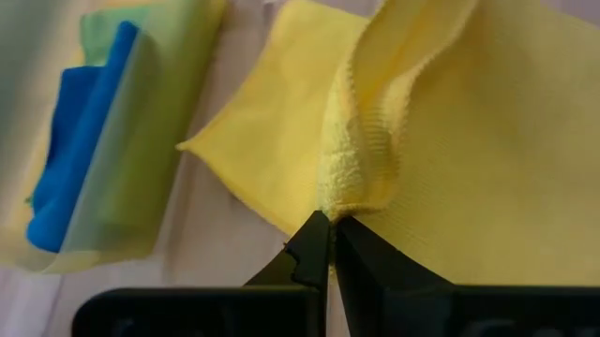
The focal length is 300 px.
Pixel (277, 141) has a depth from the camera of 21 cm.
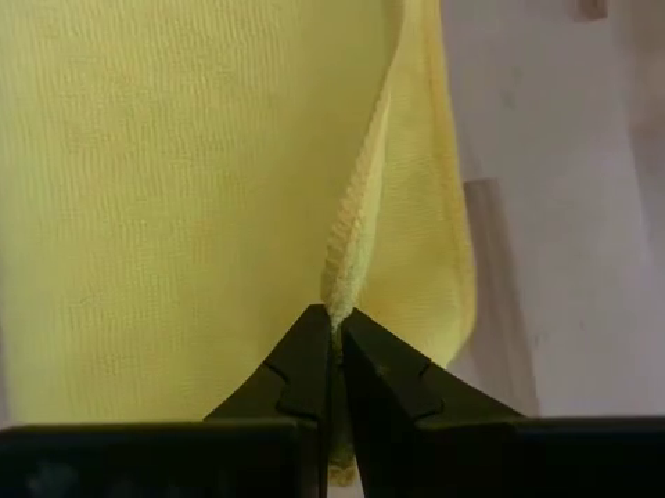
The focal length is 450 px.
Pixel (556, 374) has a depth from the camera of 16 cm.
